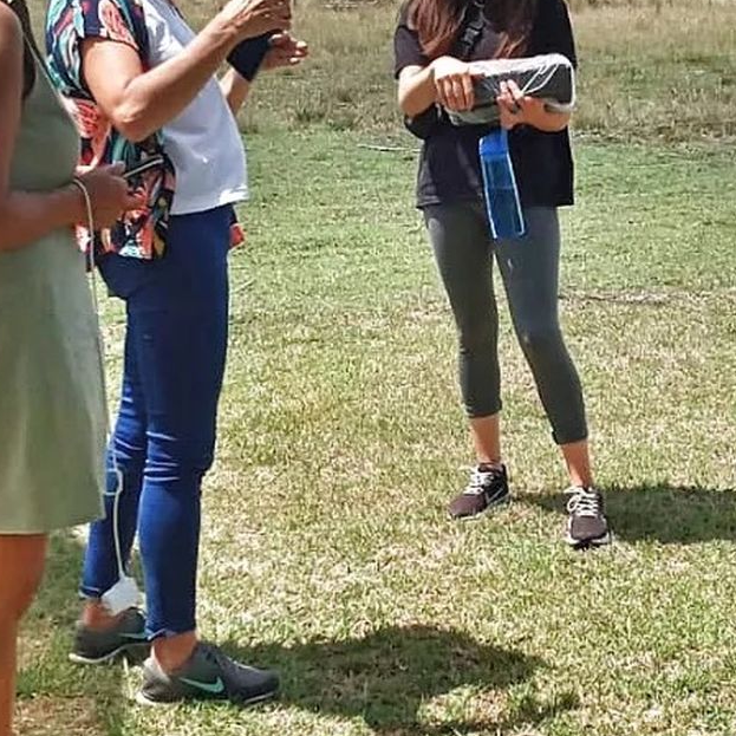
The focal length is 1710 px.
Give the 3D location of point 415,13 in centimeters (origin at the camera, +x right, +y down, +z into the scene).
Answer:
(14, -105, 505)

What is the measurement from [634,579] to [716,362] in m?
2.70

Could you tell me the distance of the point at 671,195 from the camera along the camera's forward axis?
12634 mm

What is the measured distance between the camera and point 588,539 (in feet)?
16.5

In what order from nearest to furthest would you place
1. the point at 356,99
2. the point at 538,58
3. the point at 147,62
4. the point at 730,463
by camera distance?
the point at 147,62 → the point at 538,58 → the point at 730,463 → the point at 356,99

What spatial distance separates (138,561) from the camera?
16.9 ft

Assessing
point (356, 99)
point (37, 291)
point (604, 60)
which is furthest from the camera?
point (604, 60)

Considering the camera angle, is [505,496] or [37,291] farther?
[505,496]

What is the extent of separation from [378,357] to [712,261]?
2905 millimetres

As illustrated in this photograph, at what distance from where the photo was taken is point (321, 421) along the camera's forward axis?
6.59m

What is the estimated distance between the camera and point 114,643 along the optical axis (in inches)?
173

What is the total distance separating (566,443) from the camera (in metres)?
5.14

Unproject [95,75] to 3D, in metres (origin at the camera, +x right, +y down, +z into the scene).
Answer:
(-0.56, -0.61, 3.61)

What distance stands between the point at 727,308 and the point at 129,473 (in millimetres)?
4812

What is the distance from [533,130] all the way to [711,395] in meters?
2.21

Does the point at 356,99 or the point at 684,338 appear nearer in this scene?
the point at 684,338

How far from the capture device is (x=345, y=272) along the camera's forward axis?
979 centimetres

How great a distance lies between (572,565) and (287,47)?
176cm

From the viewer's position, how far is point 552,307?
5.03m

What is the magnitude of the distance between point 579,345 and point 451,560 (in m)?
2.81

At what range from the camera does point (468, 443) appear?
622 cm

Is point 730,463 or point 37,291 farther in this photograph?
point 730,463

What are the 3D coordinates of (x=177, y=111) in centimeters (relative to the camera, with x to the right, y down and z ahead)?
(-39, -53, 356)
